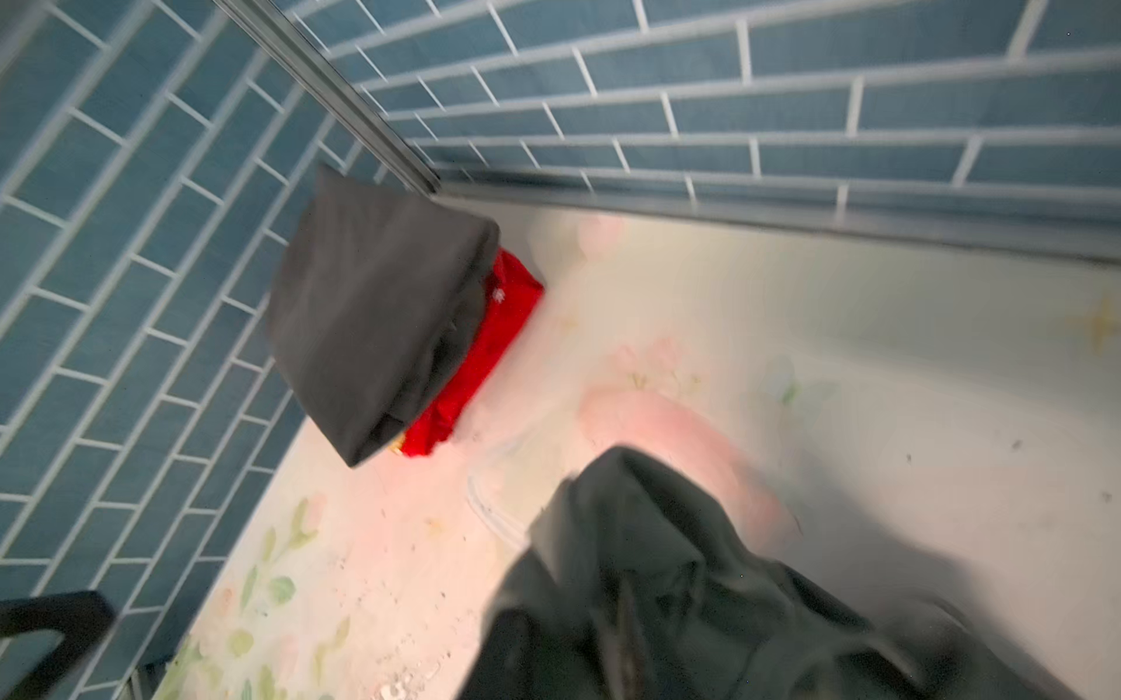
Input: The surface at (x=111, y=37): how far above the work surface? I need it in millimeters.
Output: 292 millimetres
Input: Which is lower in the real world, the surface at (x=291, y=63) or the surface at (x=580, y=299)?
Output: the surface at (x=580, y=299)
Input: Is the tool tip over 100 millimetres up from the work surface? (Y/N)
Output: Y
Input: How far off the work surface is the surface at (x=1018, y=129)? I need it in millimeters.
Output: 54 millimetres
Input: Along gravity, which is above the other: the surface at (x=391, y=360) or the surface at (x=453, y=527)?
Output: the surface at (x=391, y=360)
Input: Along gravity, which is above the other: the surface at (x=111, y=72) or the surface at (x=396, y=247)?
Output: the surface at (x=111, y=72)
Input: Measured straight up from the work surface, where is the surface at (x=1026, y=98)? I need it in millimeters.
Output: 72 millimetres
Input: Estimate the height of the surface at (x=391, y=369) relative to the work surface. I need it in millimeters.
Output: 103 millimetres
